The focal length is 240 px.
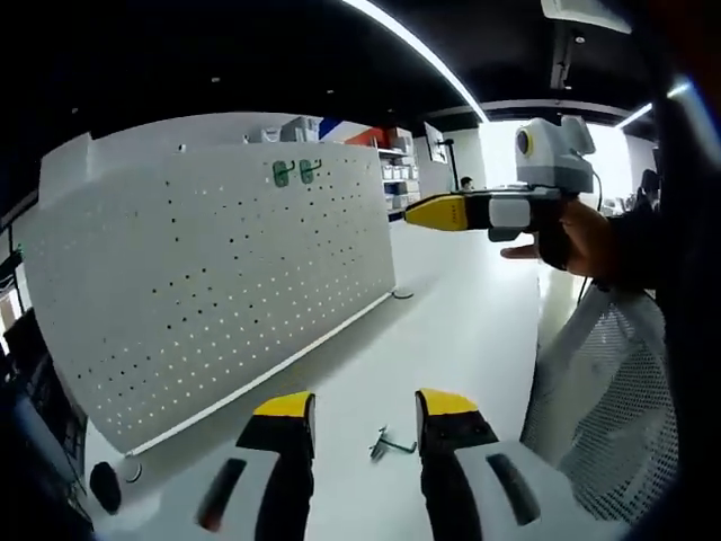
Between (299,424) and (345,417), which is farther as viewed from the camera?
(345,417)

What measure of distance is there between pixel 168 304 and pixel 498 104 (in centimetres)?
550.1

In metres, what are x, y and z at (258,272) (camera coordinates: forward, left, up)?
(0.333, 0.157, 0.012)

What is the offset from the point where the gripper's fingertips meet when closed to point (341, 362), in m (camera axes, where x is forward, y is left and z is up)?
(0.255, 0.033, -0.086)

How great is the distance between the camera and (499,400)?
0.237 m

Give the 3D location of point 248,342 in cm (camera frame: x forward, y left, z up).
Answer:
(32.9, 17.7, -9.5)

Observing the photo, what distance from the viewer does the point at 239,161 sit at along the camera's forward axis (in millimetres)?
280

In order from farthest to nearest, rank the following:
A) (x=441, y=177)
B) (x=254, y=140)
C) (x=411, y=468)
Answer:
(x=441, y=177)
(x=254, y=140)
(x=411, y=468)

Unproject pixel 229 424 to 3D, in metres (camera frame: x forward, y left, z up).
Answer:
(0.256, 0.192, -0.206)

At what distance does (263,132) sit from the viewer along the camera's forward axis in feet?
7.052

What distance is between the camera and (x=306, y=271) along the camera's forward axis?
403mm

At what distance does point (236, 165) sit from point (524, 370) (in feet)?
1.669

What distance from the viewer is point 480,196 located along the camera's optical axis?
0.514ft

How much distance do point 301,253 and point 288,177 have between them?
0.129m

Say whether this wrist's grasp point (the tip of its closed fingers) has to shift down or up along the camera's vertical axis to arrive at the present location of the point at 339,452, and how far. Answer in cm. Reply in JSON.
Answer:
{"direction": "down", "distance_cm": 14.2}

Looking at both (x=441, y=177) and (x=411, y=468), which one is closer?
(x=411, y=468)

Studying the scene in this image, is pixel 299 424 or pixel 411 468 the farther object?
pixel 411 468

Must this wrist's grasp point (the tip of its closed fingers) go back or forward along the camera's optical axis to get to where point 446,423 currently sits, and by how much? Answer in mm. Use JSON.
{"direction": "back", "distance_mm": 46}

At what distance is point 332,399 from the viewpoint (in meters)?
0.301

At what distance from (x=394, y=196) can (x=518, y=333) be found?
4.332m

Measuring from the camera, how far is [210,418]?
26.3cm

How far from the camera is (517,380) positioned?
0.847 ft

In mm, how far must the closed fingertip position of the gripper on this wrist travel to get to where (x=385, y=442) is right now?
155

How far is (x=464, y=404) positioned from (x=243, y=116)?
3.474m

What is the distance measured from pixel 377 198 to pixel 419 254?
0.454 meters

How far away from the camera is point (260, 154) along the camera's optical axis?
0.304 metres

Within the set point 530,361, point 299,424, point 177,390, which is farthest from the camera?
point 530,361
